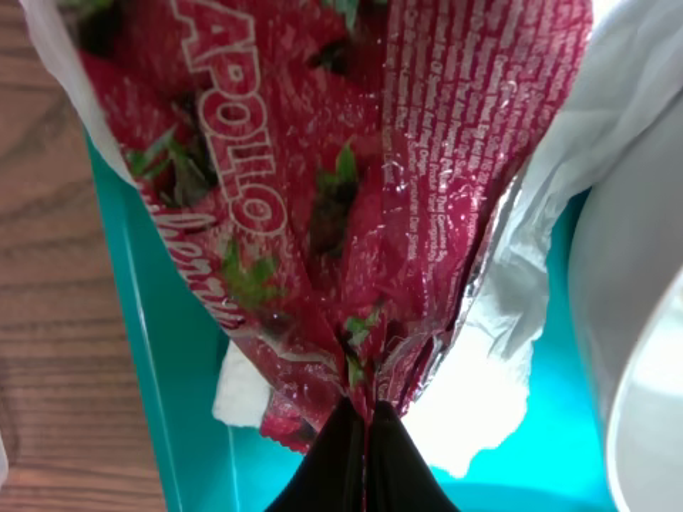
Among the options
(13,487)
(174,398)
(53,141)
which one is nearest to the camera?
(53,141)

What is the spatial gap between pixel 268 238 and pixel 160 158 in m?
0.021

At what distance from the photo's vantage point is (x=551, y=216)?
0.092 metres

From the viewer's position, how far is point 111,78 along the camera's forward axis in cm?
6.7

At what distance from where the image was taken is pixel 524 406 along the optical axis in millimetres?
124

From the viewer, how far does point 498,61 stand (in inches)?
2.53

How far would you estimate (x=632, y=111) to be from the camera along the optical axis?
79 mm

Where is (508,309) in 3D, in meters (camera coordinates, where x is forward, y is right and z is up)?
(0.102, 0.038, -0.012)

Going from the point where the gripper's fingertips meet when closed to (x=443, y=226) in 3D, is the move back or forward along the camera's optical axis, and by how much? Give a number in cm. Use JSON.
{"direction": "back", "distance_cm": 1.9}

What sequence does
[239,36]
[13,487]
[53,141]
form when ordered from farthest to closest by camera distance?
[13,487] → [53,141] → [239,36]

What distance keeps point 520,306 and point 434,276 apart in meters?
0.032

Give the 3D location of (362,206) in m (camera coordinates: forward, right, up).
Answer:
(0.076, 0.003, 0.008)

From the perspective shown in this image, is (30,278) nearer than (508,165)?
No

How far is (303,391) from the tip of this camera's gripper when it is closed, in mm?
13

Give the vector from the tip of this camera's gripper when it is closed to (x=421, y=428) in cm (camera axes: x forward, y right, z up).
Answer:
(3.1, 1.8, -1.4)

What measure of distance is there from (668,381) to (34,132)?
0.533 feet

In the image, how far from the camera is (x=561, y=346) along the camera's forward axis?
0.122 meters

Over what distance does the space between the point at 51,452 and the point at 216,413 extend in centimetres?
6.8

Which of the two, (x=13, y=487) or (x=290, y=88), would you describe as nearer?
(x=290, y=88)

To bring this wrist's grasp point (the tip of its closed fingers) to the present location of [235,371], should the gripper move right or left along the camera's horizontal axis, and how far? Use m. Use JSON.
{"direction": "left", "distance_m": 0.031}

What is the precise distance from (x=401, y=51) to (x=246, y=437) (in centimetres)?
12.2

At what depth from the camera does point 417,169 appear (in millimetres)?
72

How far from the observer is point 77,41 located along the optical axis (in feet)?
0.212

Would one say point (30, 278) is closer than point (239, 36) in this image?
No

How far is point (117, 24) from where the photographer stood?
2.54 inches

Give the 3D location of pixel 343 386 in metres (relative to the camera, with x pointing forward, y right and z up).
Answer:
(0.088, 0.001, -0.025)
